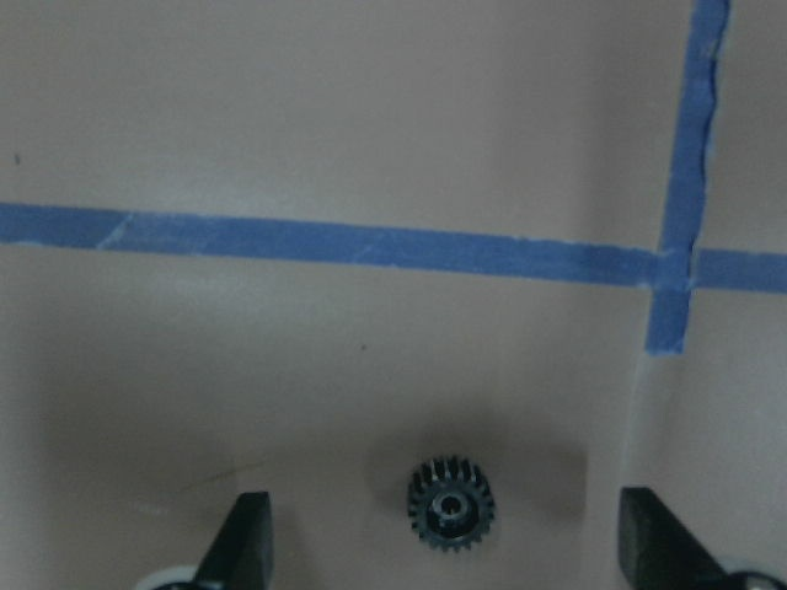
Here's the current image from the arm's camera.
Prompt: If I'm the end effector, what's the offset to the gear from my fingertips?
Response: right 0.1cm, up 0.9cm and back 1.4cm

